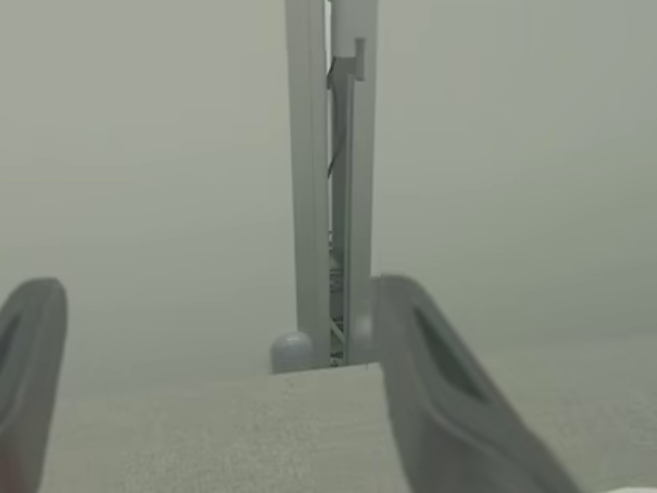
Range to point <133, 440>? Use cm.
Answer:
The depth is 37.0 centimetres.
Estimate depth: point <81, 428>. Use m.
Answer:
0.382 metres, roughly.
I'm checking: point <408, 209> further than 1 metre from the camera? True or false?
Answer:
false
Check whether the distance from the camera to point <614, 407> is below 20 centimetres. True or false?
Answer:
false
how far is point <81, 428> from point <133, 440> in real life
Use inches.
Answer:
Around 1.3 inches, point to point.
